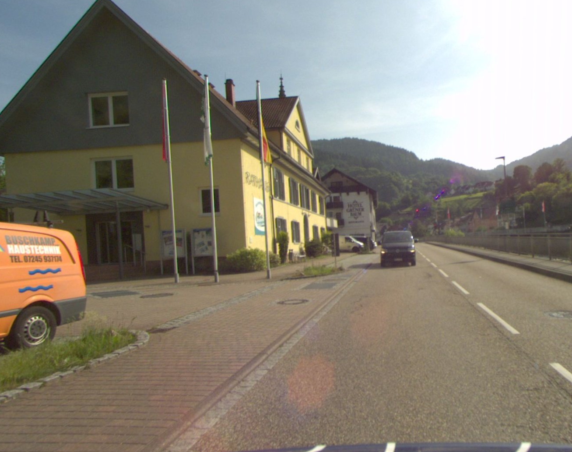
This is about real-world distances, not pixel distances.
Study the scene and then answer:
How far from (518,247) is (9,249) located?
21829mm

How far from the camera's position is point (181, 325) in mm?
9012

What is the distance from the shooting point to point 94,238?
23371mm

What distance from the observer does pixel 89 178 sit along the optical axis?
23502 millimetres

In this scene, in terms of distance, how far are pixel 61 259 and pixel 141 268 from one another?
15.1 meters

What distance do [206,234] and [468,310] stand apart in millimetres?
14627

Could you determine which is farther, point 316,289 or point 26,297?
point 316,289

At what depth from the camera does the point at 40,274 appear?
7.01 metres

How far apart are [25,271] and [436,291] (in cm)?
905

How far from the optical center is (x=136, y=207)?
22506mm

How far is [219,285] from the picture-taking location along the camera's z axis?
53.3 ft

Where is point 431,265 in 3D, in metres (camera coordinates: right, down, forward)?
(7.81, 2.09, 20.06)

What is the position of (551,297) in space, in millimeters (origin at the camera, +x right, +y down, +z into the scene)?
(6562, 1767, 8548)

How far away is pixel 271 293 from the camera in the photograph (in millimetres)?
12936

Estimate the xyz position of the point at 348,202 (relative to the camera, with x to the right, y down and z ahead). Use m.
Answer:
(10.78, -3.89, 66.04)

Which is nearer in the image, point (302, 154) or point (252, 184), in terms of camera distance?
point (252, 184)

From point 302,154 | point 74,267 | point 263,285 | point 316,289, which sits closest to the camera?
point 74,267

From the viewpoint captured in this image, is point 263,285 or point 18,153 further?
point 18,153

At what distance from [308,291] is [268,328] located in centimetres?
536

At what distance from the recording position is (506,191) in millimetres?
23328

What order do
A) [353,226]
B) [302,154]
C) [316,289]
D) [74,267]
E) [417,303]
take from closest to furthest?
1. [74,267]
2. [417,303]
3. [316,289]
4. [302,154]
5. [353,226]

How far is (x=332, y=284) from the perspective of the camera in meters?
14.5

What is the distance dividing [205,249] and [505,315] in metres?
15.6
